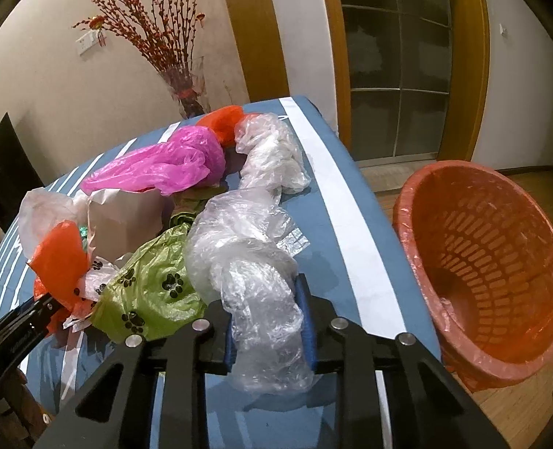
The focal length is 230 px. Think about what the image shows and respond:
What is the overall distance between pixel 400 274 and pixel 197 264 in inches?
5.27

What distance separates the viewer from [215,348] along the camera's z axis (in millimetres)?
66

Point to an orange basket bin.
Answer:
(491, 258)

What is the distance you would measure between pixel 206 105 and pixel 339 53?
57.2 centimetres

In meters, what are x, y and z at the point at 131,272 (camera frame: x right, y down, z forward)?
(-0.104, 0.035, 0.135)

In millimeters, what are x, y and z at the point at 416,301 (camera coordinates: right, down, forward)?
(95, 52, 125)

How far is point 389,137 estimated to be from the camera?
4.287 feet

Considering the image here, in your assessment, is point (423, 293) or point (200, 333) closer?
point (200, 333)

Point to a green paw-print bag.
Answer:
[151,284]

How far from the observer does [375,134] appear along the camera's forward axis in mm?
1286

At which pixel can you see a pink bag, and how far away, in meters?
(162, 167), 0.163 meters

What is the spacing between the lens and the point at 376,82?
102.4 centimetres

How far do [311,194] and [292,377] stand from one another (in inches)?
6.32

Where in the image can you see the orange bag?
(58, 258)

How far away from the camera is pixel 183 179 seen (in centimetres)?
16.1

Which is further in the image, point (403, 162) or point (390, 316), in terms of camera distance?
point (403, 162)

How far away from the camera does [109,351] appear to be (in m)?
0.123

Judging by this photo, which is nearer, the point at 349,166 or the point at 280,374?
the point at 280,374

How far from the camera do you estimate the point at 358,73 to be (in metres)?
0.992

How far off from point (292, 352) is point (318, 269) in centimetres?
7.4

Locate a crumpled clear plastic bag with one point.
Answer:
[243, 258]

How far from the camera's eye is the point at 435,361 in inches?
1.96
